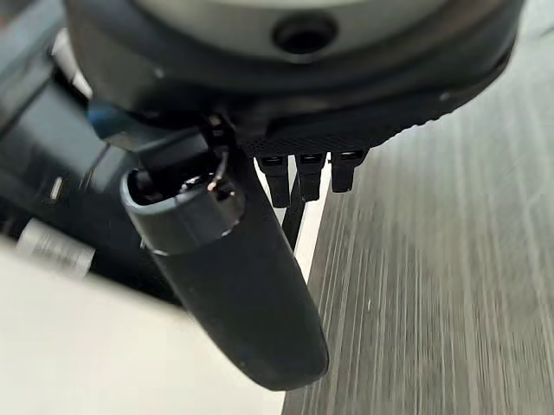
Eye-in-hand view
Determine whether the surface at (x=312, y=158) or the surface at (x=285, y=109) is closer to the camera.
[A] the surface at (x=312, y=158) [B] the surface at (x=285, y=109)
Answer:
[B]
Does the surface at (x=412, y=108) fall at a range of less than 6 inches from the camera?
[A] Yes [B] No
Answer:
[A]
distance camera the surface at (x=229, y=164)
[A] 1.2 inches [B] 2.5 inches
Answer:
[B]
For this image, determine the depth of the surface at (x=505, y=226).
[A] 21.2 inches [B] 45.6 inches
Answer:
[A]
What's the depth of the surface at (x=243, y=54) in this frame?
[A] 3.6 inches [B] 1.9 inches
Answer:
[B]
